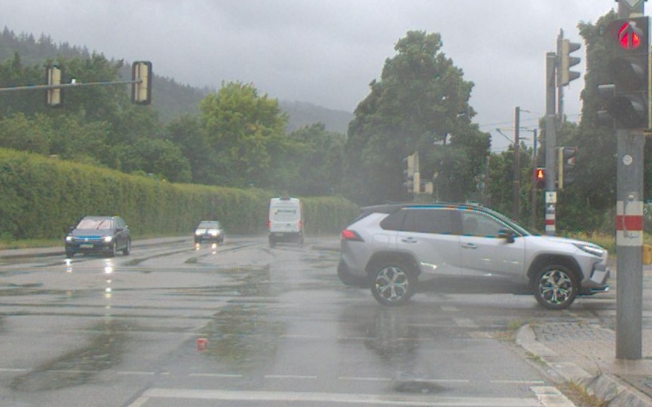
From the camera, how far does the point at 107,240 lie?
1970 inches

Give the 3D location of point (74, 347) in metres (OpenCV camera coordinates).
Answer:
(-2.91, 1.59, 15.35)

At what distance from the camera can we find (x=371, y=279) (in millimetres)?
22082

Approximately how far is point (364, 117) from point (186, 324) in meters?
52.4

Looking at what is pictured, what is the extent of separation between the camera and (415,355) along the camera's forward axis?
2187cm

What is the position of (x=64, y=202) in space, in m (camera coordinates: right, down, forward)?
(-13.13, -0.07, 66.84)

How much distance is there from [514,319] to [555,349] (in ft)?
14.9

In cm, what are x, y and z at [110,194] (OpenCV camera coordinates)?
(-1283, -49, 7898)

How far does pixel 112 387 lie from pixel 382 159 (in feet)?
158

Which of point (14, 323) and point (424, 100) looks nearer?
point (14, 323)

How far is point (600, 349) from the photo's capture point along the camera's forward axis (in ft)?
48.4

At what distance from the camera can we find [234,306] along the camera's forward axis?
22.1 metres

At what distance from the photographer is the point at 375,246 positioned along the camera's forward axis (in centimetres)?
2201

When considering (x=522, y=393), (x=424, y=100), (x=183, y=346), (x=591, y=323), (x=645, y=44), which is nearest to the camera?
(x=522, y=393)

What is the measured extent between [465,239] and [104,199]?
188ft

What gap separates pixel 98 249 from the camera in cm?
4969

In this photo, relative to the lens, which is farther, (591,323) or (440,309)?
(440,309)

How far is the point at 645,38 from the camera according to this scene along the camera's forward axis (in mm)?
51060

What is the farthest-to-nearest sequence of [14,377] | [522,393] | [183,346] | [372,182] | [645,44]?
[372,182] > [645,44] > [183,346] > [14,377] > [522,393]

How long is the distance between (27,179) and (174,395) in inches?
1998

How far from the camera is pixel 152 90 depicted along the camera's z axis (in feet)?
142

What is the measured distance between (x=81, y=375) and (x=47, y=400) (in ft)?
4.97

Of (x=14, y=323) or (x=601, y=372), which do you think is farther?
(x=14, y=323)
